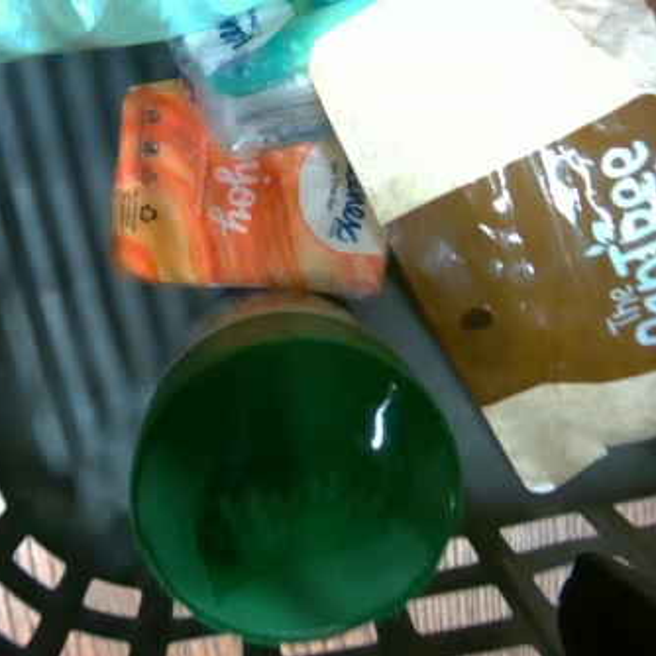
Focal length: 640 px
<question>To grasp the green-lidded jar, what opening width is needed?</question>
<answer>67mm</answer>
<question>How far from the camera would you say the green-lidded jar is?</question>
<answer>126mm</answer>
